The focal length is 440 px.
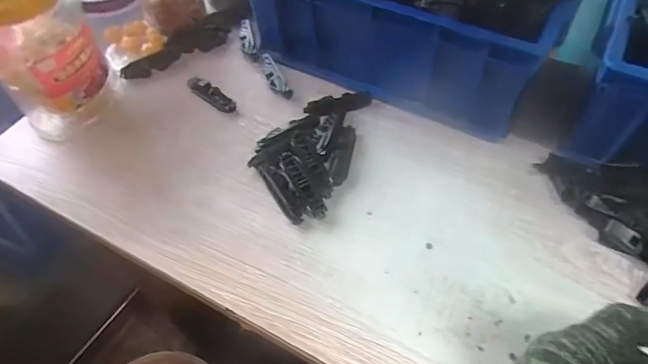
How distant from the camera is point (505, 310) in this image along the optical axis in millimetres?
375

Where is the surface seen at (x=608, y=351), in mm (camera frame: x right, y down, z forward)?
(176, 105, 272)

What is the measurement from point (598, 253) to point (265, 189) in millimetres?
323

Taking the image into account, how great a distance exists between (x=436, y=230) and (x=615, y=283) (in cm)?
15.8

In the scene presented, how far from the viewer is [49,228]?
48.38 inches

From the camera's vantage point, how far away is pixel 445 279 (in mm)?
392

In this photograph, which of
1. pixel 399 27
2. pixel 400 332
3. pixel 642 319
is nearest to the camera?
pixel 642 319

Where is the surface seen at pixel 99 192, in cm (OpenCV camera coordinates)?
(-24.3, 1.2, 47.6)

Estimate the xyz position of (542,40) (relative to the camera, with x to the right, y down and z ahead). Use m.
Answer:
(0.193, -0.125, 0.387)

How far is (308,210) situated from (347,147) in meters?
0.092

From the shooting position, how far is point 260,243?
0.420 meters

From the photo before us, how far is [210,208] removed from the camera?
17.59 inches

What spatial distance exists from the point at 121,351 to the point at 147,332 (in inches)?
2.68

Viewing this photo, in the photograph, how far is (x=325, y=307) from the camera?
0.381 meters

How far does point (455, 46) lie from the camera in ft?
1.380

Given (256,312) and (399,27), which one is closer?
(256,312)

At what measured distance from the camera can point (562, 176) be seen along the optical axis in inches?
17.51

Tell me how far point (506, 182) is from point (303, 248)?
221mm

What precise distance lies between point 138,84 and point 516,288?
0.493 metres

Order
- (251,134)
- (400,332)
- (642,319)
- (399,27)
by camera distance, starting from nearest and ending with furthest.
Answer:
(642,319), (400,332), (399,27), (251,134)

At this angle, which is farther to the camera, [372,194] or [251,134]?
[251,134]

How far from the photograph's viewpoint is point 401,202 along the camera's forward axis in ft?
1.454
